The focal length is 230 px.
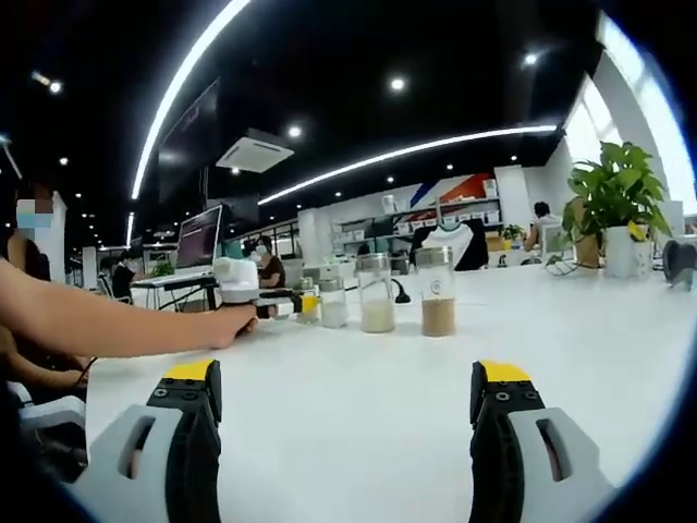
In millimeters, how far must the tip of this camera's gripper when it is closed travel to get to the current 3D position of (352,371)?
117

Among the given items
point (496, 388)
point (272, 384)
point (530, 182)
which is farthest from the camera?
point (530, 182)

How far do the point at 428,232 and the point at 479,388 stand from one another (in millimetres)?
1232

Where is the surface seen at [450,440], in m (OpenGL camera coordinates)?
(0.065, -0.112, -0.100)

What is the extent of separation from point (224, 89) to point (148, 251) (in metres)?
5.078

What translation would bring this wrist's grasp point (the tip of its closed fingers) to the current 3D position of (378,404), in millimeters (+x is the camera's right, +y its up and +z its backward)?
(15, -61, -31)

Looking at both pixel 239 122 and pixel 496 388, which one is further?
pixel 239 122

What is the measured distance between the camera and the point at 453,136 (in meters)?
2.986

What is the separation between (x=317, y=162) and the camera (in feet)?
14.015

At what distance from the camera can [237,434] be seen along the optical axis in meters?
0.121

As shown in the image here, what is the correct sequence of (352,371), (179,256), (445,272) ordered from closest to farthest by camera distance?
(352,371)
(445,272)
(179,256)

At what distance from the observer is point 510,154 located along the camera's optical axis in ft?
12.111

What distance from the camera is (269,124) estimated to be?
9.106 ft

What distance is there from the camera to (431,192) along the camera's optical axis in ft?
16.444

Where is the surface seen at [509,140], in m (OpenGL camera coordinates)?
(3.292, 2.450, -3.298)

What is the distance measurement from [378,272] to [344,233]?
5.457 metres

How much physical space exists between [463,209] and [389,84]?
123.50 inches

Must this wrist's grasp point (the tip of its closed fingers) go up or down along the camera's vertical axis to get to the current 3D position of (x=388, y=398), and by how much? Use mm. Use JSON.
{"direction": "down", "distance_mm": 60}

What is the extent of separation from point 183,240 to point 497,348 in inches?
43.11

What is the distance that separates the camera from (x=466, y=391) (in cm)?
14.9

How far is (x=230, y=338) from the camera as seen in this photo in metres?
0.316

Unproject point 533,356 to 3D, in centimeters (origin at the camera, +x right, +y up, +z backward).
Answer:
(19.0, -9.7, -16.1)

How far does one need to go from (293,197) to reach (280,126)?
107.23 inches

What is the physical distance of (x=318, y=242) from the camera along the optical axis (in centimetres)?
577.8

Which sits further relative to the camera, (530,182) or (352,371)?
(530,182)

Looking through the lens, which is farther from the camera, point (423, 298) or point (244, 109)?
point (244, 109)

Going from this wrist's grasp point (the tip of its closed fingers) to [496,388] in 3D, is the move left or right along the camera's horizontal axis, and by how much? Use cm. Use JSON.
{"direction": "right", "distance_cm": 5.3}
